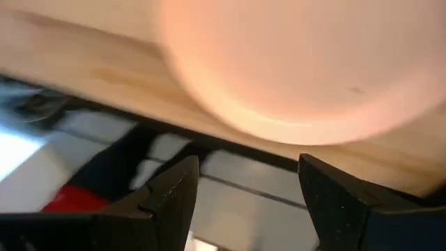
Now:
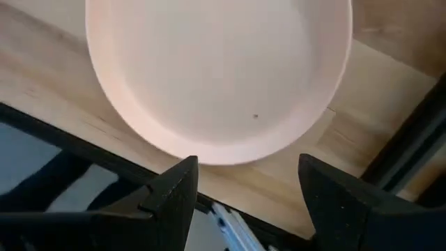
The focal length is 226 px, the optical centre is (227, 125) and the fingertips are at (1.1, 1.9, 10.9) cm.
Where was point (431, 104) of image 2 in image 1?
out of view
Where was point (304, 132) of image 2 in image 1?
[427, 106]
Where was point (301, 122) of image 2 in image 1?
[412, 95]
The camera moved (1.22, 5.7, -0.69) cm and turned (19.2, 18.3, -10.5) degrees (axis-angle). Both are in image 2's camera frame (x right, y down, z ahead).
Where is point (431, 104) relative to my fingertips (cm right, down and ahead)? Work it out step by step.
In image 1: out of view, so can't triangulate
Depth ≈ 16.5 cm
Right of the camera = (x − centre x) × depth ÷ focal length = (431 − 227) × 16.5 ÷ 226 = 14.9 cm
Down from the camera = (y − centre y) × depth ÷ focal length = (104 − 125) × 16.5 ÷ 226 = -1.5 cm
From the fingertips = (right, down, depth) − fingertips = (14.9, -1.5, 16.5) − (1.1, 1.9, 10.9) = (13.8, -3.4, 5.6) cm
Between the fingers? no
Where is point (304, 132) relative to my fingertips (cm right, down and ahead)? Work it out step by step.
In image 1: (427, 106)
Lens distortion: small
With the camera's turn undone = (427, 106) rotated by (-19.2, -18.3, 10.5) degrees = (324, 206)
Disparity in y = 206 − 132 = 74 px
Pixels from centre = 206 − 125 = 81 px
Depth = (focal length × move down − pixels from centre × move ahead) ÷ disparity = (226 × 5.7 − 81 × (-0.69)) ÷ 74 = (1288.2 − (-55.89)) ÷ 74 = 1344.09 ÷ 74 = 18.2 cm
Right of the camera = (x − centre x) × depth ÷ focal length = (304 − 227) × 18.2 ÷ 226 = 6.2 cm
Down from the camera = (y − centre y) × depth ÷ focal length = (132 − 125) × 18.2 ÷ 226 = 0.6 cm
From the fingertips = (right, down, depth) − fingertips = (6.2, 0.6, 18.2) − (1.1, 1.9, 10.9) = (5.1, -1.3, 7.3) cm
Between the fingers? no
